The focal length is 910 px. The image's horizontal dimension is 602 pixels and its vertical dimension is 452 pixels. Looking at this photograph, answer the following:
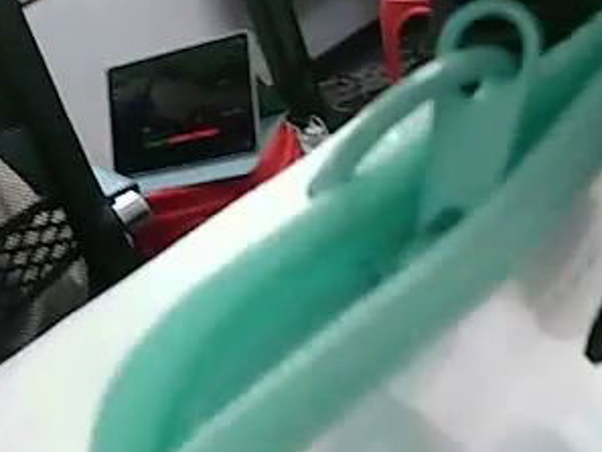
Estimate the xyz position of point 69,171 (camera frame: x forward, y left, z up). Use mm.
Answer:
(756, 192, 46)

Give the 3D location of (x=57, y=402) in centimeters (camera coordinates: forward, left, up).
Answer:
(42.8, 11.7, -8.5)

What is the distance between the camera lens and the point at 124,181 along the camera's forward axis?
83.7 cm

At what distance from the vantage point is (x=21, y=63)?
2.288ft

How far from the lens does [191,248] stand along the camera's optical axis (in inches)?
20.24

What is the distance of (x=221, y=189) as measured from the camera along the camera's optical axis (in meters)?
1.312

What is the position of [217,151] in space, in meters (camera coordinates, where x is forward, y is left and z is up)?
(1.373, 0.124, 0.111)

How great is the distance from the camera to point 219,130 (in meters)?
1.372

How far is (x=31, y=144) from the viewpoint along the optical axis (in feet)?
2.444

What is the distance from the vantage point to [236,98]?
1.364 metres

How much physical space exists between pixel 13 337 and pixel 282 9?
1.607 m

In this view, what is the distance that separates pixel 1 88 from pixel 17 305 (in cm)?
18.4

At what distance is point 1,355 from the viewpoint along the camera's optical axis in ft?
2.510

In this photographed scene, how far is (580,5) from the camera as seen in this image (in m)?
0.093
